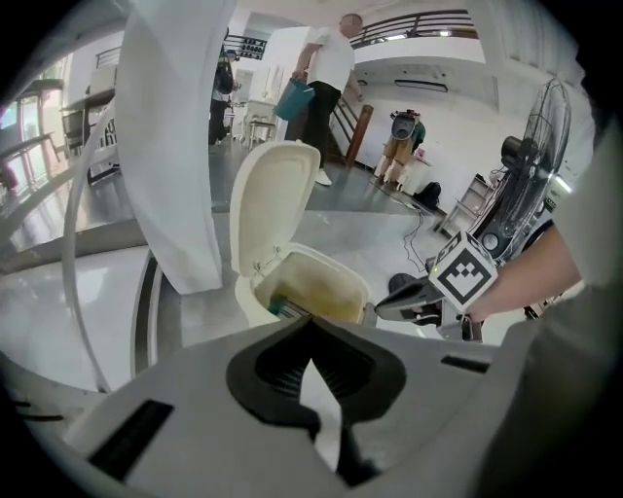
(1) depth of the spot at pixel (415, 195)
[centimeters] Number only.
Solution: 270
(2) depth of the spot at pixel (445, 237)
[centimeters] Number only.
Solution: 227
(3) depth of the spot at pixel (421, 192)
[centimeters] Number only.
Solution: 252
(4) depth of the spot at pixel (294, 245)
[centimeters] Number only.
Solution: 40
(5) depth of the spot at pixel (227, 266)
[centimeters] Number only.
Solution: 74
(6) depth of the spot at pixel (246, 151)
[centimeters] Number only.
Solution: 184
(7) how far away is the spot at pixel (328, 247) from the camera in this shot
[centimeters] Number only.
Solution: 108
